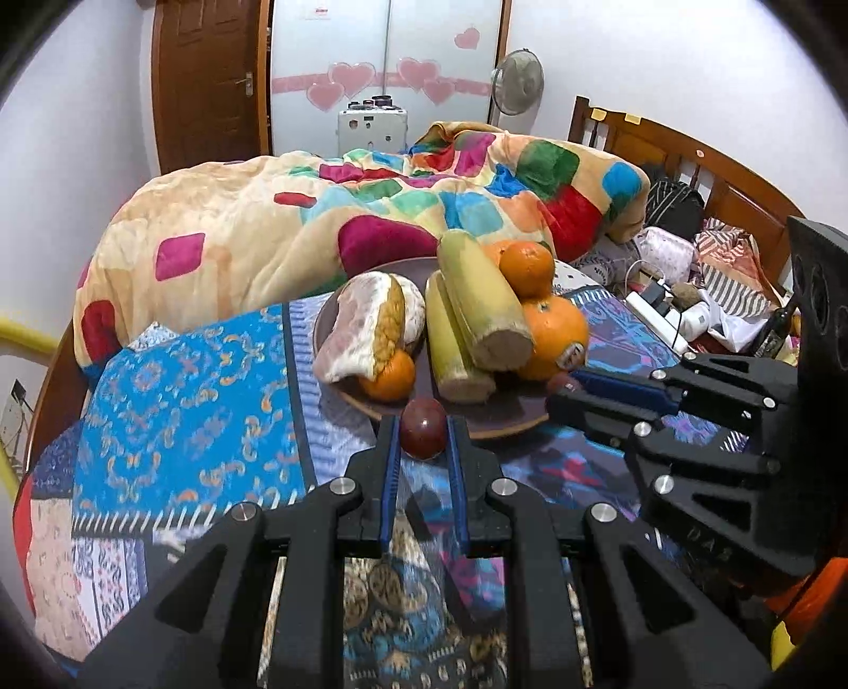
* **the yellow-green cylinder-shaped fruit seen at [487, 307] grasp width:** 1.3 in
